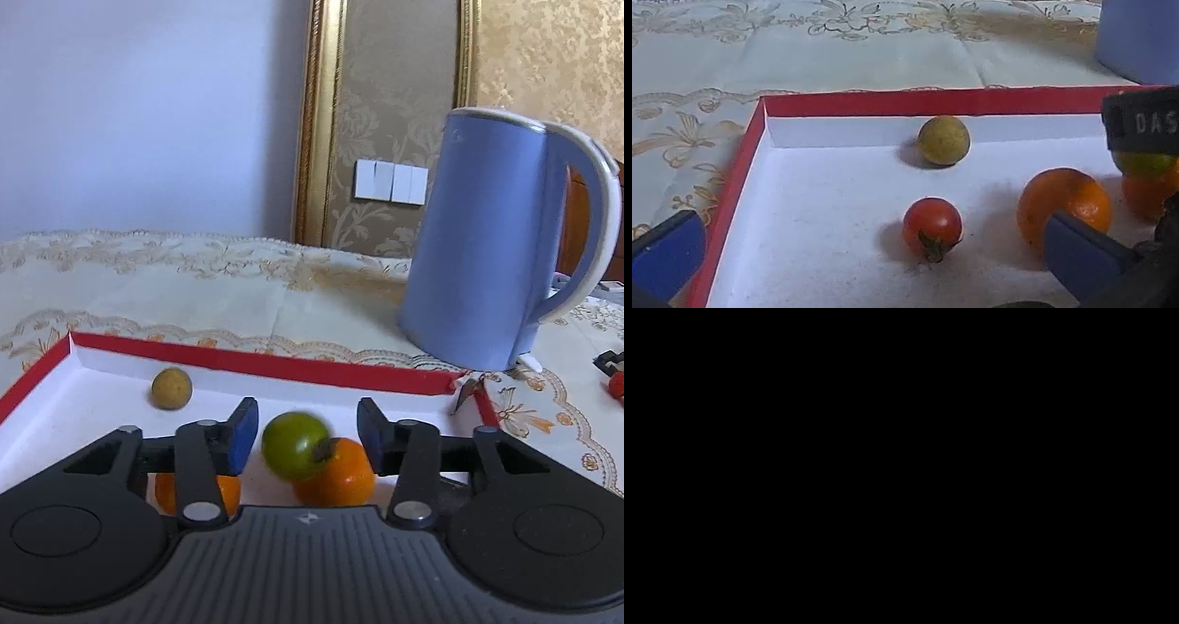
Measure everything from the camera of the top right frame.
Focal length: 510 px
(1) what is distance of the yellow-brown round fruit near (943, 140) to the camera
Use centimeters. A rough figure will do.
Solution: Maybe 28 centimeters.
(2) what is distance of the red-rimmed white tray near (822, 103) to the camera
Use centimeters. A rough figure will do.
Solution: Maybe 30 centimeters.
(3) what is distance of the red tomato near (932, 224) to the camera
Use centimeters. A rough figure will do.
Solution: Maybe 21 centimeters.
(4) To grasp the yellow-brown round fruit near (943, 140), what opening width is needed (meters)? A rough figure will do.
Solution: About 0.03 meters across.
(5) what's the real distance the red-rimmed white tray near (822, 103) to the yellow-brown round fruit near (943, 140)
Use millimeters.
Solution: About 76 millimeters apart.
